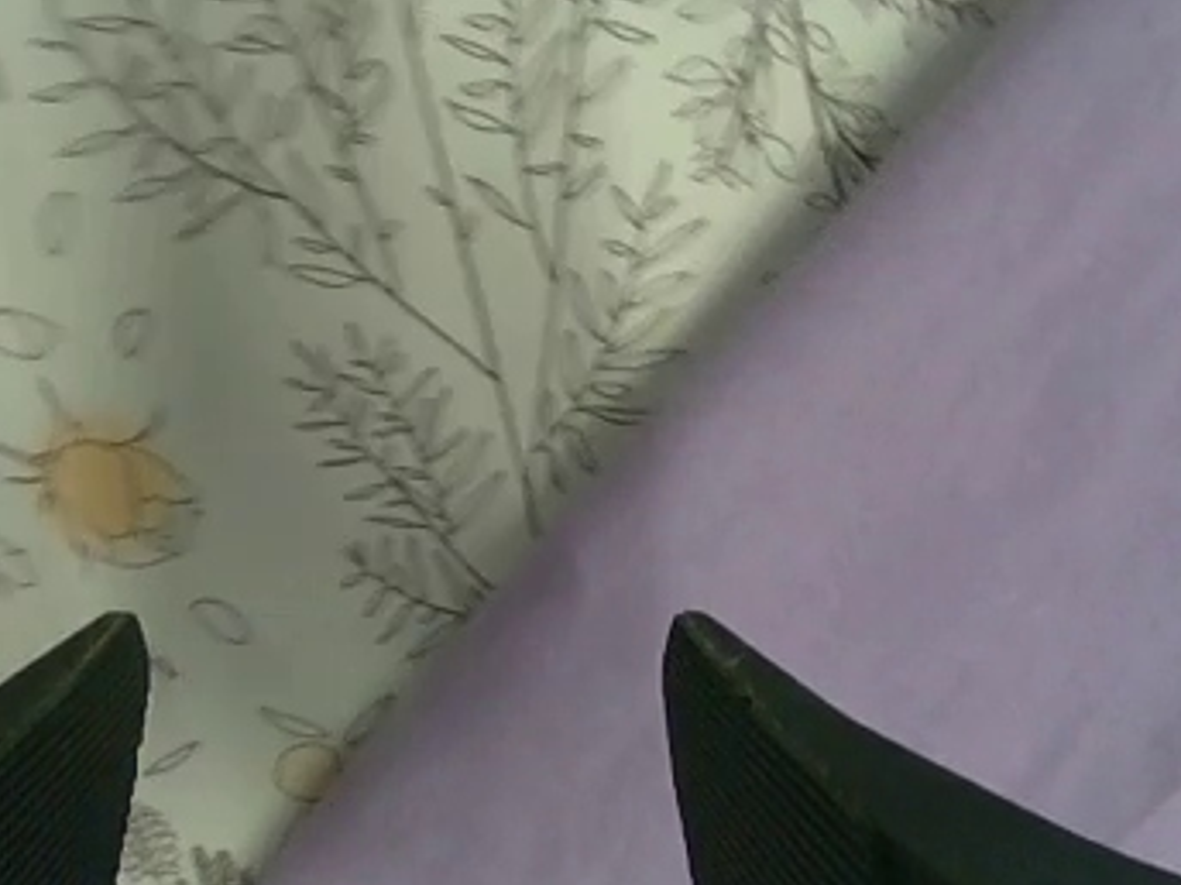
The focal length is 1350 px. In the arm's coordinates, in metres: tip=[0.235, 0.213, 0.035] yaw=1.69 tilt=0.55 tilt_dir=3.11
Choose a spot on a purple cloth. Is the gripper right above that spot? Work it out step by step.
Purple cloth: pixel (1093, 468)
Where the gripper would land: (385, 553)
Gap right in the image ≈ 0.091 m
Gap up in the image ≈ 0.011 m
Image right, in the arm's axes = (cos(yaw), sin(yaw)) = (cos(1.69), sin(1.69)) = (-0.119, 0.993)
Image up, in the arm's axes = (-sin(yaw), cos(yaw)) = (-0.993, -0.119)
Move = gap right × image right + gap up × image up = 0.091 × (-0.119, 0.993) + 0.011 × (-0.993, -0.119) = (-0.022, 0.089) m
Target = tip + move = (0.235, 0.213) + (-0.022, 0.089) = (0.213, 0.302) m
Length of the move = √((-0.022)² + 0.089²) = 0.092 m
Lined up (within 0.02 m)? 0.092 ≥ 0.02, so no
